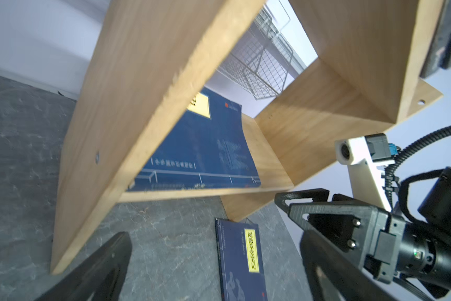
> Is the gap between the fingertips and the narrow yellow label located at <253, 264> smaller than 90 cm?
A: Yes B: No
A
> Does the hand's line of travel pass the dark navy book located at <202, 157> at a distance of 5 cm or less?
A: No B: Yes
B
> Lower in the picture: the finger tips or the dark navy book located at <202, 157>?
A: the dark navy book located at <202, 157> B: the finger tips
B
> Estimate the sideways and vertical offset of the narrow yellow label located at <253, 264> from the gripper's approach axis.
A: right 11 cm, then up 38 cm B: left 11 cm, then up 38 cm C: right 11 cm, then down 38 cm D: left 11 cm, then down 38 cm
C
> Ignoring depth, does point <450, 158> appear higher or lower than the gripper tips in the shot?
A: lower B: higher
B
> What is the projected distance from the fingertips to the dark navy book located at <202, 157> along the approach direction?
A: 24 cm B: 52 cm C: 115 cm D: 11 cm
D
